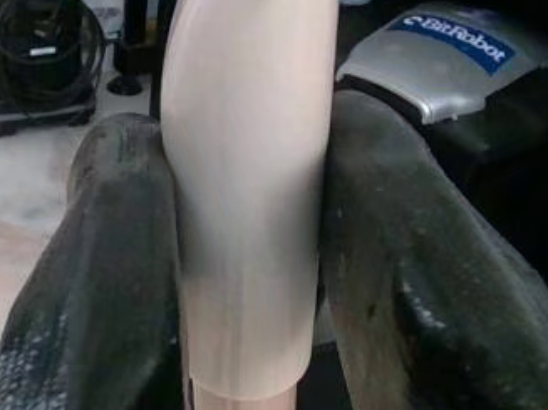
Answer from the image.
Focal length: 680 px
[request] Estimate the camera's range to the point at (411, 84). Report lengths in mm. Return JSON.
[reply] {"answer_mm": 795}
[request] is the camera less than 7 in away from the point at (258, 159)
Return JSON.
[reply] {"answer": true}
